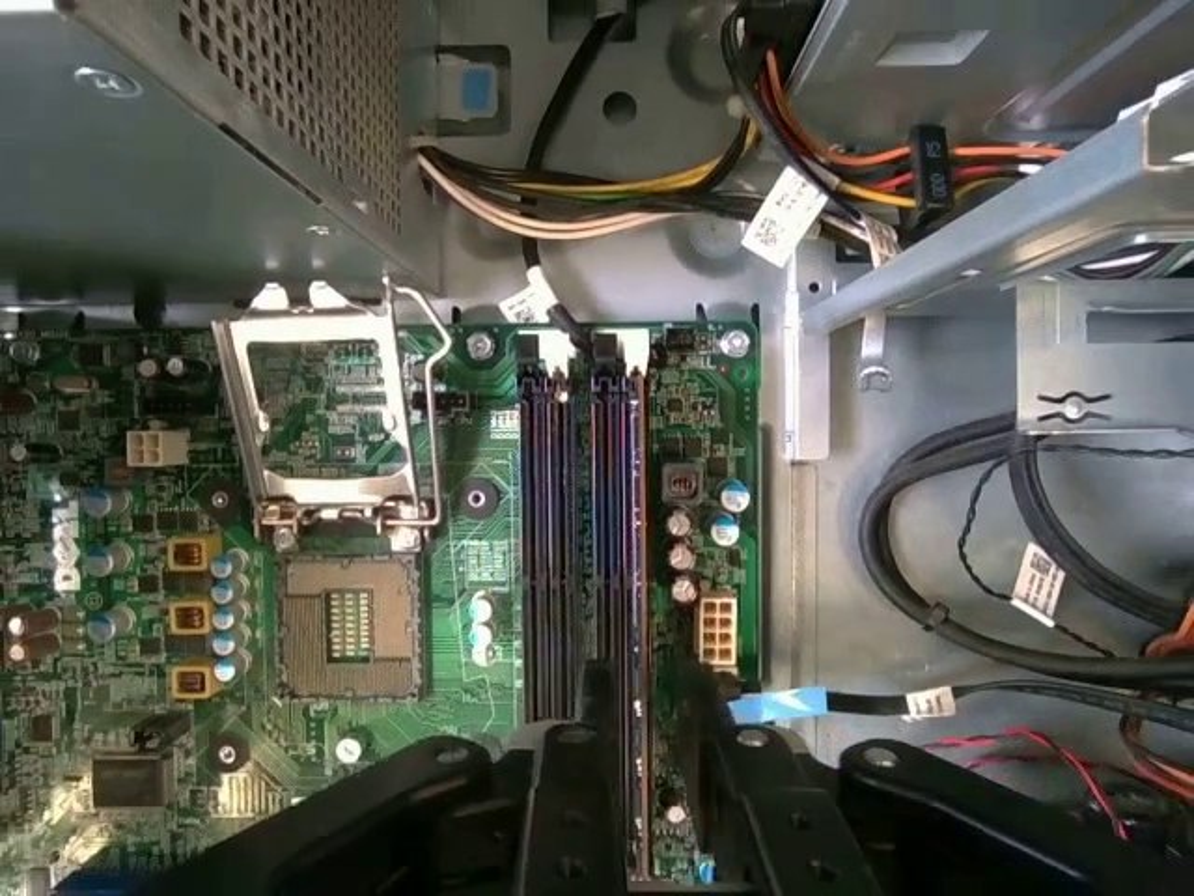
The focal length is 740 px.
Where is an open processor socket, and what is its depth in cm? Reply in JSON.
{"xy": [349, 628], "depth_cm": 21.3}
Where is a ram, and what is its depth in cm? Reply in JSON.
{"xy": [603, 542], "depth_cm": 20.4}
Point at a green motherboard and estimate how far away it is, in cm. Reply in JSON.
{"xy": [112, 616], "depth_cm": 20.9}
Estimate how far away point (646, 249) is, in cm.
21.9
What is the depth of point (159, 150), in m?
0.101
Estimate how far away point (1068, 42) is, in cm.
14.8
